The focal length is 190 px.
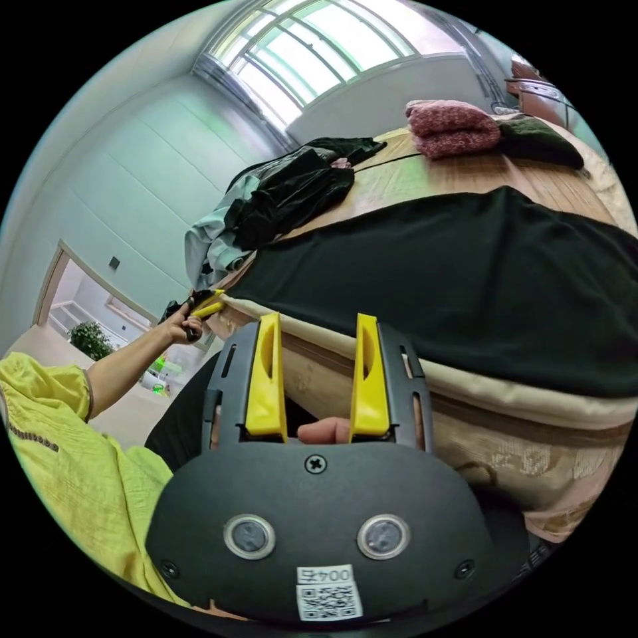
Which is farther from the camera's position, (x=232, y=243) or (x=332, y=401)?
(x=232, y=243)

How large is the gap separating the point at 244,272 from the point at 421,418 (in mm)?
611

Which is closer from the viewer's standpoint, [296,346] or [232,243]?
[296,346]

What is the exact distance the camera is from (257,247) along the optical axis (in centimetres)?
57.3

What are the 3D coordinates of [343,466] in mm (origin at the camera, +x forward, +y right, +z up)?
(43, 7, -41)

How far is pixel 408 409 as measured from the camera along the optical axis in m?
0.063

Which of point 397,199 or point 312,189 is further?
point 312,189

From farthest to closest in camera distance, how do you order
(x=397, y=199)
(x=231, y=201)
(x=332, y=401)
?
(x=231, y=201) → (x=397, y=199) → (x=332, y=401)

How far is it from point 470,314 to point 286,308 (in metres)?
0.231

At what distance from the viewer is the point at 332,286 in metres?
0.248

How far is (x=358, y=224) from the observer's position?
0.978ft

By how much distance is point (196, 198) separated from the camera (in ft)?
4.277

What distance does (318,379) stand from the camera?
0.195m

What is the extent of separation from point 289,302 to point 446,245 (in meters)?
0.230

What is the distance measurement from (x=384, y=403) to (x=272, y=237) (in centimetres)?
60.2

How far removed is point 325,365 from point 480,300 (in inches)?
6.46

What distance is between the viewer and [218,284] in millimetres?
617

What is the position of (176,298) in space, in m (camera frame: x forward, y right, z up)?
(1.409, -1.299, 0.217)

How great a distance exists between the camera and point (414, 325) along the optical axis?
0.156m

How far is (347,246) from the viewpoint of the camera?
11.12 inches

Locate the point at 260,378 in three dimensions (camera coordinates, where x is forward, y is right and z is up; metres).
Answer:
(0.075, -0.025, -0.024)

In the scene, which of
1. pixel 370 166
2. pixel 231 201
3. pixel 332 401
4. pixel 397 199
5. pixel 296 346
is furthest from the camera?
pixel 231 201

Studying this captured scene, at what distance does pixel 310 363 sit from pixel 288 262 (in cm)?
25.5
